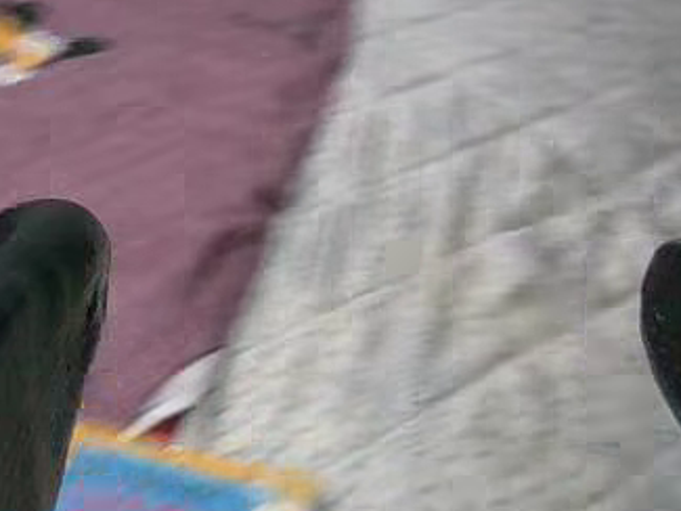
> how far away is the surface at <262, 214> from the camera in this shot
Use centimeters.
58.3cm
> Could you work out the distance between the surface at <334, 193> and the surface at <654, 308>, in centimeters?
53.5cm
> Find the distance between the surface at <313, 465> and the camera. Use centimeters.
46.9cm
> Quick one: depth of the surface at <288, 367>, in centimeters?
51.6cm
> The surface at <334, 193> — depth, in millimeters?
632mm
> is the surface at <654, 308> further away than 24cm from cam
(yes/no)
No
